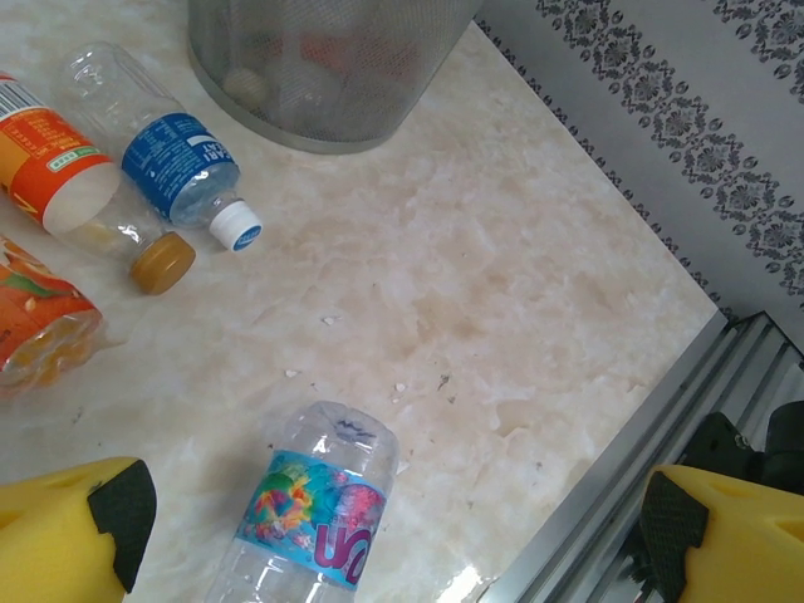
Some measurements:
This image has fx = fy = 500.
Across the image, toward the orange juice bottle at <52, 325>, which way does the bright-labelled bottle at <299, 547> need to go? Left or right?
left
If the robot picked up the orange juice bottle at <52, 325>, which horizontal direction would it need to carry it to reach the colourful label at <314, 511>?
right
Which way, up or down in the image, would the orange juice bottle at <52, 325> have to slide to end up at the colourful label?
down
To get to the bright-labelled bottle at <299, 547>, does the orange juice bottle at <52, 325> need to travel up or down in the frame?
down
